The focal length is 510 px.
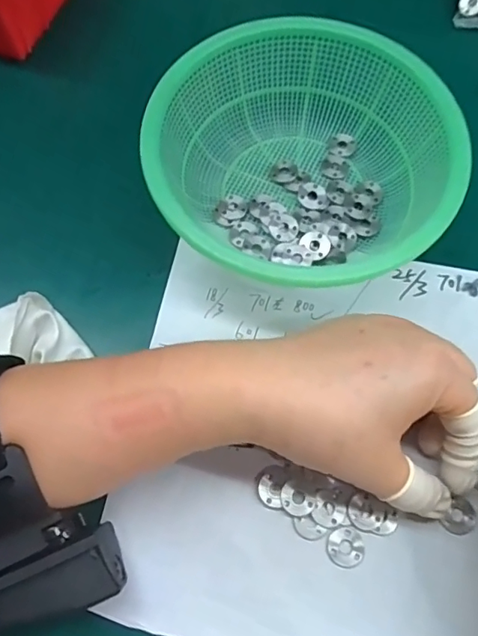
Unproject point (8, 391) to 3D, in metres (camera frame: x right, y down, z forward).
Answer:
(-0.088, 0.028, 0.192)

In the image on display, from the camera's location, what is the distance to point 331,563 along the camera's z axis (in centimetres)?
23.0

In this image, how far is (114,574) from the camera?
0.685ft

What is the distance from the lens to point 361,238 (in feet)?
0.96

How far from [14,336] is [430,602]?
231 mm

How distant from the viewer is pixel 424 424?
9.77 inches

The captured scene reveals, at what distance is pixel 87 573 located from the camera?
201 mm

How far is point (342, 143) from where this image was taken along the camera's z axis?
0.32m

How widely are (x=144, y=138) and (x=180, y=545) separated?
0.20m

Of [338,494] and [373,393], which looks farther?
[338,494]

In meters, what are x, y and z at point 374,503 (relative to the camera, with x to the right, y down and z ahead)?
(0.065, 0.088, 0.239)

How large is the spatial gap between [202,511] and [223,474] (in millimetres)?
20

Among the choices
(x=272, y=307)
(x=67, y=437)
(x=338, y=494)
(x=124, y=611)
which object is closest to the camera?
(x=67, y=437)

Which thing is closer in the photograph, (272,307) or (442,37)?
(272,307)

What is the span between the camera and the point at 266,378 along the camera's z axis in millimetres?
195

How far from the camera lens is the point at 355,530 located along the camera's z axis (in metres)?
0.23

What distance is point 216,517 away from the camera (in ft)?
0.79

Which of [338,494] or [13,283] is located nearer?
[338,494]

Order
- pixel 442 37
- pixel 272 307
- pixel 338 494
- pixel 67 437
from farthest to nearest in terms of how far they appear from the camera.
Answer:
pixel 442 37 → pixel 272 307 → pixel 338 494 → pixel 67 437

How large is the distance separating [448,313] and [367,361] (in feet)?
0.33

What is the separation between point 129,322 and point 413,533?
0.18 meters

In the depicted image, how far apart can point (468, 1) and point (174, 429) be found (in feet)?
1.17

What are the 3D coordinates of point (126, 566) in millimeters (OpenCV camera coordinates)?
(-51, 112, 226)
